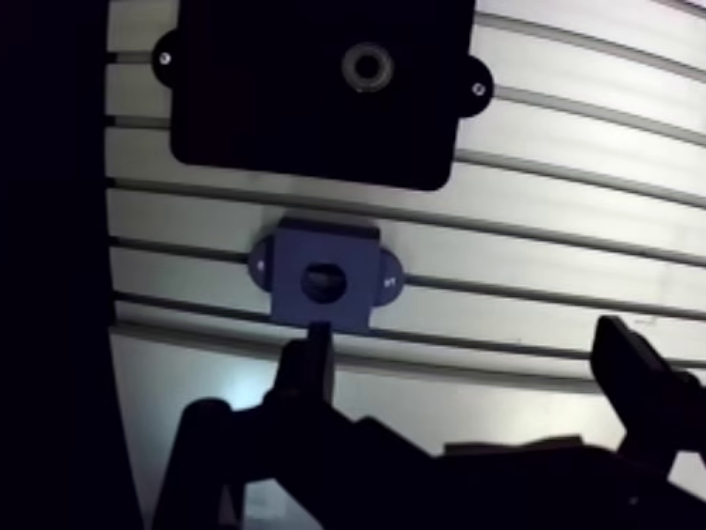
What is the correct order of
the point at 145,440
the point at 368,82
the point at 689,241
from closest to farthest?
the point at 368,82 < the point at 689,241 < the point at 145,440

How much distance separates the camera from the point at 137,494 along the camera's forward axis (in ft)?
1.69

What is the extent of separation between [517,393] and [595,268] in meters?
0.12

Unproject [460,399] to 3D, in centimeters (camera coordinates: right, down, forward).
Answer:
(9.0, 11.4, 44.3)

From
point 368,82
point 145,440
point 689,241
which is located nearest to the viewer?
point 368,82

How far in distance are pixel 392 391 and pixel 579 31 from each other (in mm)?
319

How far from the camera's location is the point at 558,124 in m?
0.36

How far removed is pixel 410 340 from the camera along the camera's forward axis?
0.44 metres

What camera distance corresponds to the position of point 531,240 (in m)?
0.40

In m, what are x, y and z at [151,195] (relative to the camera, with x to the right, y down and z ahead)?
(-0.159, -0.055, 0.403)

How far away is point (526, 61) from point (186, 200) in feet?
0.89

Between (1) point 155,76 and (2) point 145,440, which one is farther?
(2) point 145,440

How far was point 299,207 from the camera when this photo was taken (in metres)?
0.40

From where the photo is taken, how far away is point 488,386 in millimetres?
437

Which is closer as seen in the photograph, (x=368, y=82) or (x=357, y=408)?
(x=368, y=82)

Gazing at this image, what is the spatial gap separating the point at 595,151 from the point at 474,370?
204 mm

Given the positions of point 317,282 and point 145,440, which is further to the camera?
point 145,440

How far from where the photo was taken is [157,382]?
45.4 cm

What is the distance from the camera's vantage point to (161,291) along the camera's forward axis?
43.4 centimetres

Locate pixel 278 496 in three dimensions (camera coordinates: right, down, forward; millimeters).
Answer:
(-76, 232, 503)

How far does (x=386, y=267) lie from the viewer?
0.40 meters

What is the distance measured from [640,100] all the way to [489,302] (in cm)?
19.8

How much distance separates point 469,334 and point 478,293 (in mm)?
37
